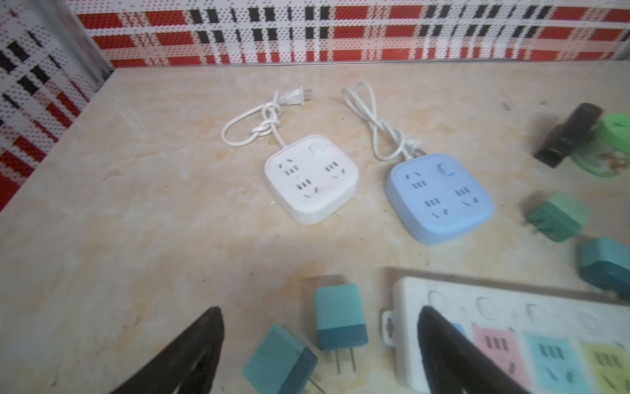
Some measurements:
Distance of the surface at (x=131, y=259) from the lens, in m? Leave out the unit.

0.238

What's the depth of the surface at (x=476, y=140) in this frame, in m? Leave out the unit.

0.350

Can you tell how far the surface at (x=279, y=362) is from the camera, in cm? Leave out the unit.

17.0

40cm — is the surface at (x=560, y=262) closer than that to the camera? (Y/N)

Y.

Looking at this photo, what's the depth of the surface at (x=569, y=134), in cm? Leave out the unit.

30.5

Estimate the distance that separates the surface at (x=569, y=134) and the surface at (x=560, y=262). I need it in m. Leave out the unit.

0.177

